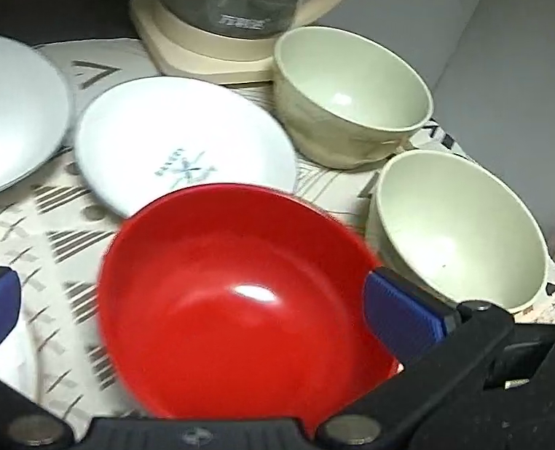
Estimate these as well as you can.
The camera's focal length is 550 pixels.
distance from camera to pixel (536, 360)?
9.4 cm.

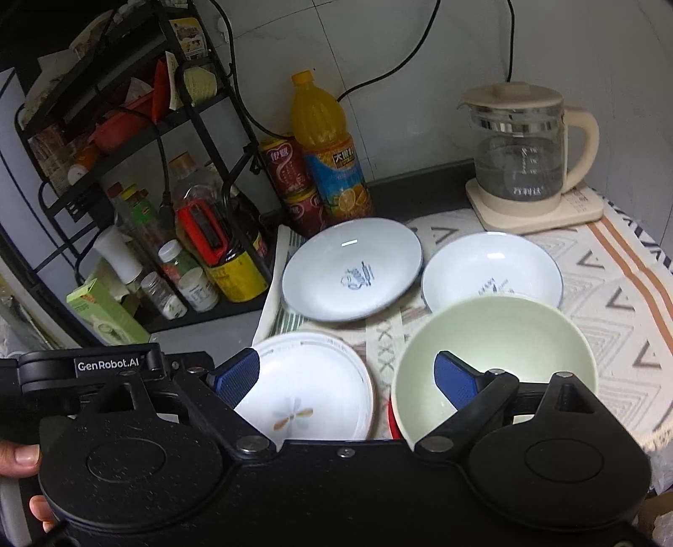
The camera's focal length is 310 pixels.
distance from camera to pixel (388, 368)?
33.2 cm.

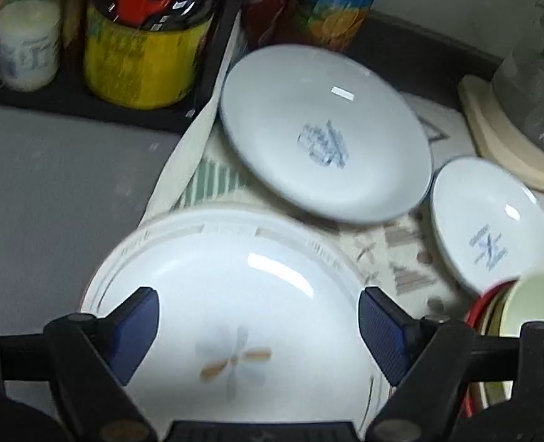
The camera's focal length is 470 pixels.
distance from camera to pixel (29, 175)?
31.8 cm.

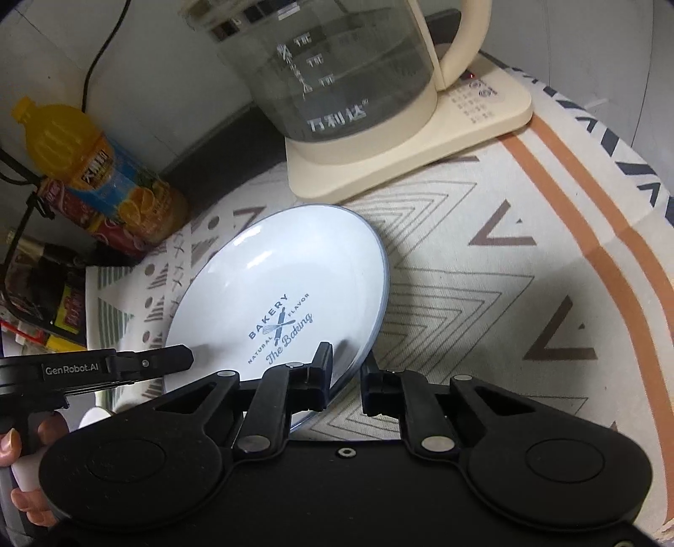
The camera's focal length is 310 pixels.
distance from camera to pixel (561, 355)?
14.1 cm.

